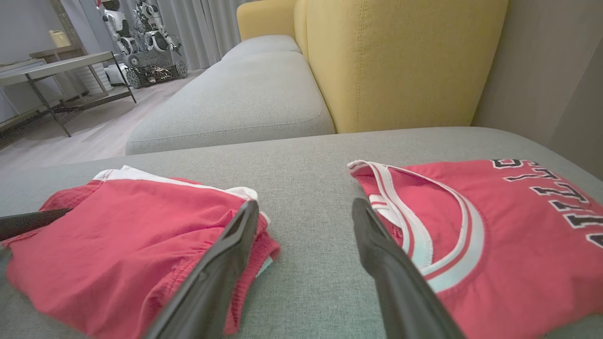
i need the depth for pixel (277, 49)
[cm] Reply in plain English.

In this image, the depth of pixel (277, 49) is roughly 155.1 centimeters.

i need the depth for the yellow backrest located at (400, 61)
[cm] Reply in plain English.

In this image, the depth of the yellow backrest located at (400, 61) is roughly 44.3 centimeters.

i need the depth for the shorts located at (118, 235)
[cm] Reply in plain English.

In this image, the depth of the shorts located at (118, 235) is roughly 20.4 centimeters.

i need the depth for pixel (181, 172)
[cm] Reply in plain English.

In this image, the depth of pixel (181, 172) is roughly 33.1 centimeters.

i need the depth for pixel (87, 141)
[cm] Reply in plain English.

In this image, the depth of pixel (87, 141) is roughly 152.6 centimeters.

